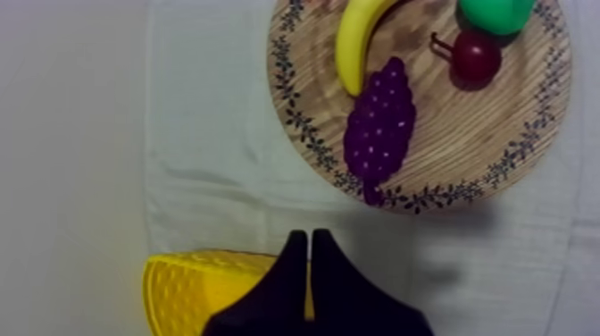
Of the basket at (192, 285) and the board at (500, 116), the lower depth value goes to the board.
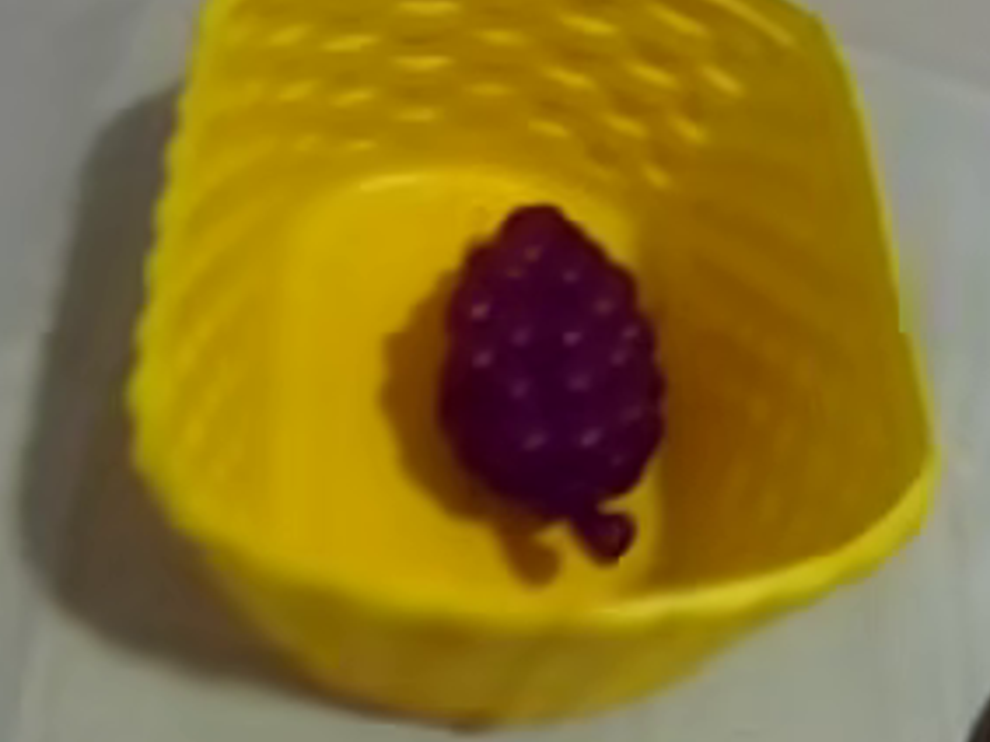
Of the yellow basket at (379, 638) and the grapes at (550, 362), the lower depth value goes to the yellow basket.
